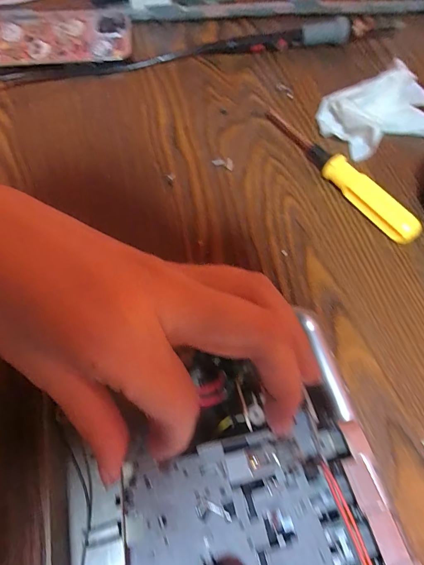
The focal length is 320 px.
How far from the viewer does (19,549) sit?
16.1cm

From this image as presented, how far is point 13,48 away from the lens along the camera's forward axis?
318 mm

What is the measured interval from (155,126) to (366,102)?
183 millimetres

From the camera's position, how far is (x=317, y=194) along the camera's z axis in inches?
9.96

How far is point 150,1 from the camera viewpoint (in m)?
0.316

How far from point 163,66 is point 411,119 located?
0.757ft

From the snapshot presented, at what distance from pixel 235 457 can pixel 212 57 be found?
0.340m

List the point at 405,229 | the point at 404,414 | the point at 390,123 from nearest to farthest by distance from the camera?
the point at 404,414 < the point at 405,229 < the point at 390,123

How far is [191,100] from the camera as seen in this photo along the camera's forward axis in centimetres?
29.1

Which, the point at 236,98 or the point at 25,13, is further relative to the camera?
the point at 25,13

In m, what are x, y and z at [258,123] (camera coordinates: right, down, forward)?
(0.041, -0.138, 0.275)

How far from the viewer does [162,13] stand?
0.318 meters

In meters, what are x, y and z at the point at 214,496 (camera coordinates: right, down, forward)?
(0.001, 0.084, 0.124)

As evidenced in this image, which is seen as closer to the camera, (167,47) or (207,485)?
(207,485)

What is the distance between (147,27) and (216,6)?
0.247 ft

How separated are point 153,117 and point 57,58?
0.124 m

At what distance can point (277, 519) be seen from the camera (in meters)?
0.123

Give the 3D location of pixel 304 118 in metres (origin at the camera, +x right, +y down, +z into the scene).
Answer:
(0.085, -0.151, 0.289)

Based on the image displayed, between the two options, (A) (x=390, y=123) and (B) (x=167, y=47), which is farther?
(B) (x=167, y=47)

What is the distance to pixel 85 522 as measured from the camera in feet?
0.451

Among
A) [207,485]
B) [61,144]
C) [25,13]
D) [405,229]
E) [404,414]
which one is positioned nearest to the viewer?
[207,485]

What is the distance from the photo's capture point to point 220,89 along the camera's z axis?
29.4 cm

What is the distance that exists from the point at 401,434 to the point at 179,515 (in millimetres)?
141
